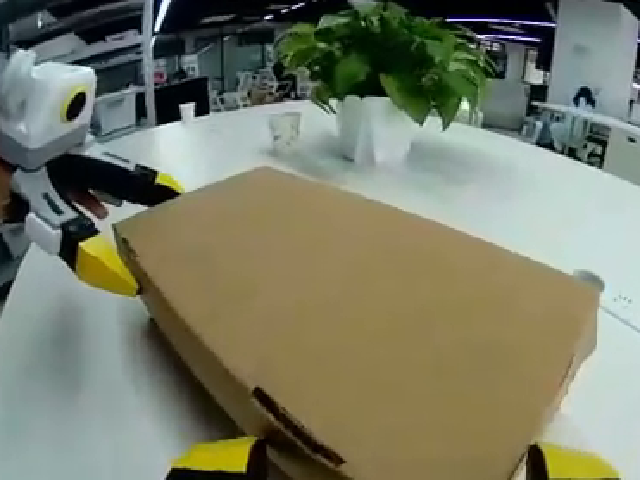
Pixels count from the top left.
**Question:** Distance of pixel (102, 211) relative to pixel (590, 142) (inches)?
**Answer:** 165.4 in.

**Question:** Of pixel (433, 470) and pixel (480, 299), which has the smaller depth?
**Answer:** Pixel (433, 470).

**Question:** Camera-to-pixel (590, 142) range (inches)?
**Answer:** 118.1 in.

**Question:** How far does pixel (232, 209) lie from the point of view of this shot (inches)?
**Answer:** 9.4 in.

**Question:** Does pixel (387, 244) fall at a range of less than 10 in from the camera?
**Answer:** Yes.

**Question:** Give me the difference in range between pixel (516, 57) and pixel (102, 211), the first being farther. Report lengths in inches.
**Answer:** 179.2 in.

